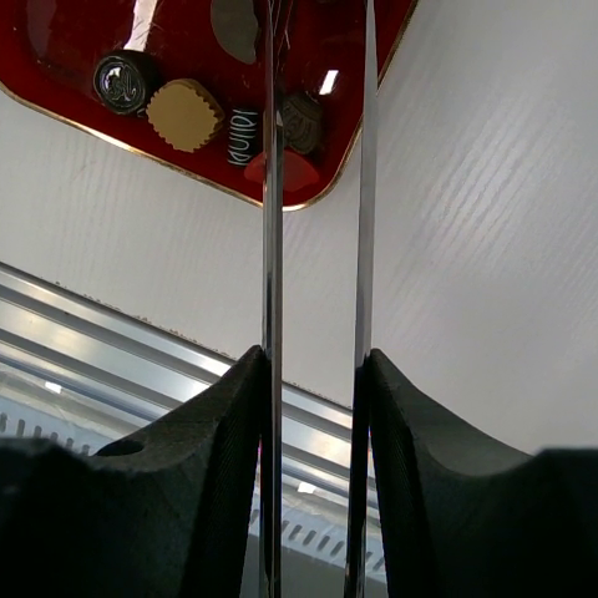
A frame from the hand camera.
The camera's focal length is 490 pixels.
Query: If this photo were printed as a transparency, would the red tray at pixel (39, 49) appear on the right or left when viewed face-down?
Result: right
Query: Sweeping your eyes across from the right edge, would the red tray at pixel (39, 49) be seen before or after the midpoint?
Result: after
